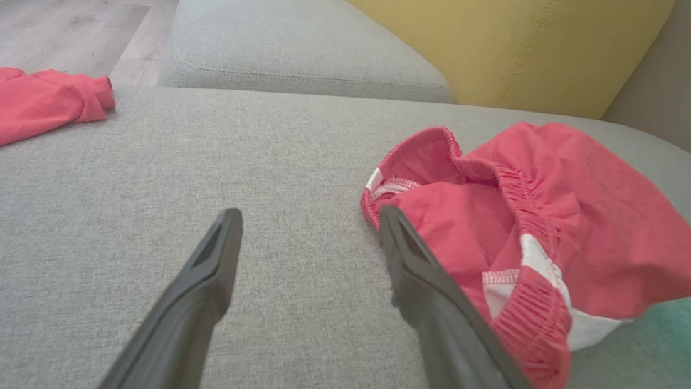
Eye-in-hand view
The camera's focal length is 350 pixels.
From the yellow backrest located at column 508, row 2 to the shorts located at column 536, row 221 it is 629 mm.
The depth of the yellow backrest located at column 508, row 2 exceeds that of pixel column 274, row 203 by 406 mm.
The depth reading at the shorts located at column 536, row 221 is 176 mm.
